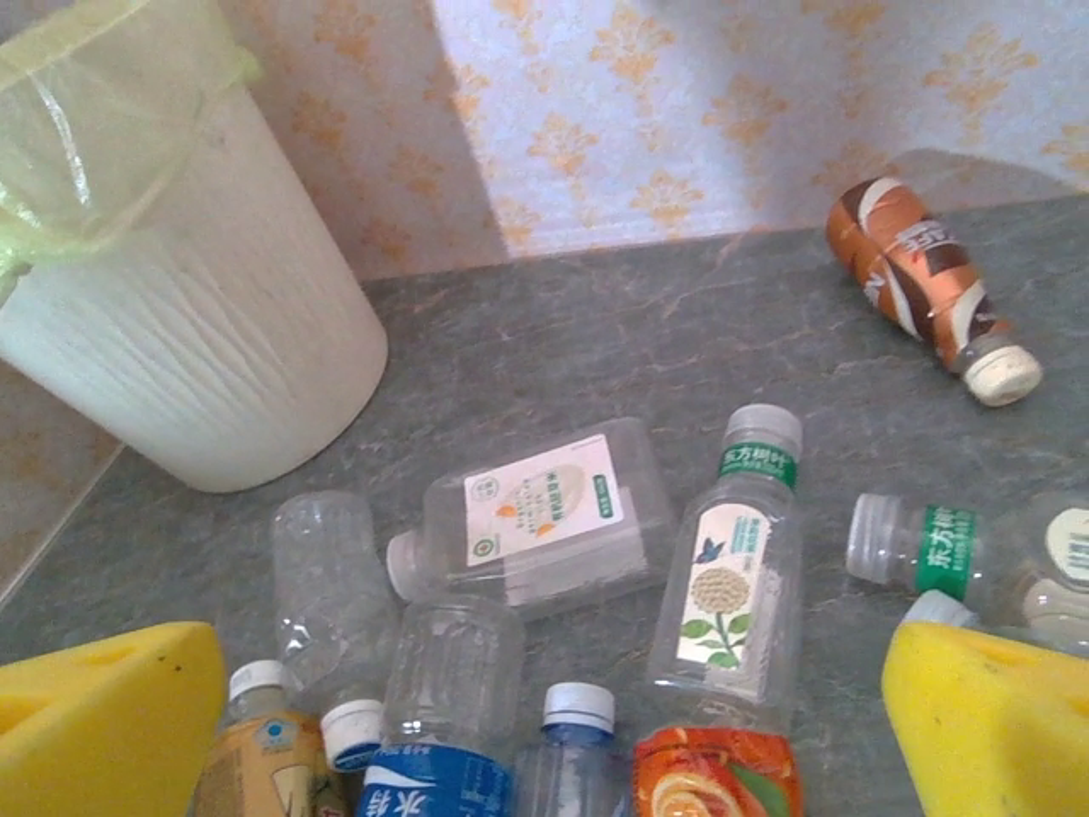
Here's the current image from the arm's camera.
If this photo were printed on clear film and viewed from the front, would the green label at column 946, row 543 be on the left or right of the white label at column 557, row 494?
right
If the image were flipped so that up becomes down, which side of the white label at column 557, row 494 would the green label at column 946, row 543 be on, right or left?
right
